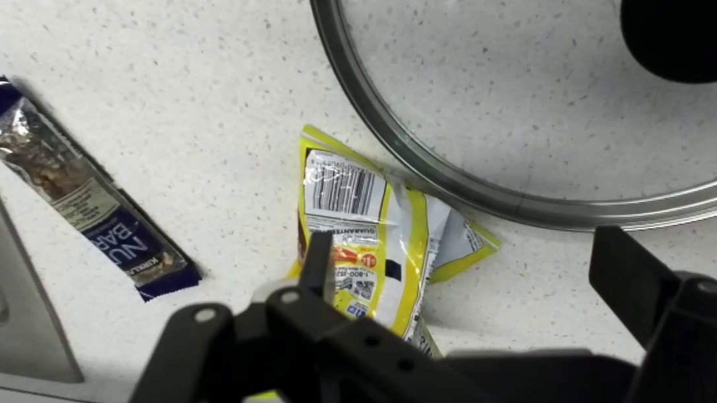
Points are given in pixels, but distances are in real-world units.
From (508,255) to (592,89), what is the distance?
4.60 inches

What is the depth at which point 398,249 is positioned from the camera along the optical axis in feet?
0.78

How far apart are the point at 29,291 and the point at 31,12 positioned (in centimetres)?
24.1

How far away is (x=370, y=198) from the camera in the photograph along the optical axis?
0.24m

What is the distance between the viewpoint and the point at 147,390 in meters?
0.09

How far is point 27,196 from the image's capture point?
326 mm

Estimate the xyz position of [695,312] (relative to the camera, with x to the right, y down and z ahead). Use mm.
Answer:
(70, 23, 98)

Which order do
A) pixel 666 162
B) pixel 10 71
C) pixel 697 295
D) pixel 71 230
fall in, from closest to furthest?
pixel 697 295 → pixel 666 162 → pixel 10 71 → pixel 71 230

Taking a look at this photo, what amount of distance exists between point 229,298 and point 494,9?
272 mm

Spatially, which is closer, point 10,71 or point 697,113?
point 697,113

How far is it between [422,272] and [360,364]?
149mm

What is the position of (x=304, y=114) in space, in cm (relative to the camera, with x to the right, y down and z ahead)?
(-2.9, -4.7, 25.7)

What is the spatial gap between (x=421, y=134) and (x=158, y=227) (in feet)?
0.63

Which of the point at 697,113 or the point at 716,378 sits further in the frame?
the point at 697,113

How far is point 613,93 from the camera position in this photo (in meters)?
0.23

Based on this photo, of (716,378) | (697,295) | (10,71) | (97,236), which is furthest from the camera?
(97,236)

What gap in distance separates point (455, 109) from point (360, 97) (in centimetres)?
4.9

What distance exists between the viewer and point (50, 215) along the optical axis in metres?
0.33

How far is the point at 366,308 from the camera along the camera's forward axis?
0.25 meters

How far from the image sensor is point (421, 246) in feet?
0.76

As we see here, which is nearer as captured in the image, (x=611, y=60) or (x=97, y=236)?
(x=611, y=60)

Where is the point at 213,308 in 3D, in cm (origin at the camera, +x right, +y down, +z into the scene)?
(-3.3, 2.4, 11.0)

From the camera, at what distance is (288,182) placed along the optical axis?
28.7cm
